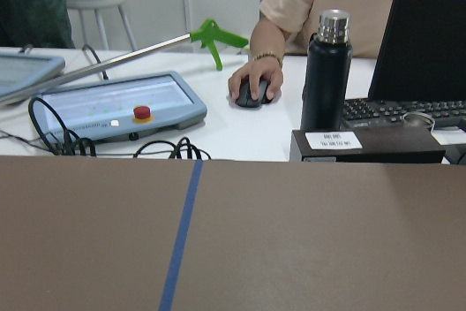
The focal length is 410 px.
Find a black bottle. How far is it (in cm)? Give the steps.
Position in the image: (330, 50)
Edges: (306, 68), (348, 72)
Span in pixels = sqrt((348 - 306)^2 + (72 - 68)^2) = 42 px
Actual span: about 6.5 cm
Depth = focal length * actual span / span in pixels = 410 * 6.5 / 42 = 63.5 cm
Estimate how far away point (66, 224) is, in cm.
40.7
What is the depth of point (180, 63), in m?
1.036
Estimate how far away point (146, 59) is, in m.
1.042
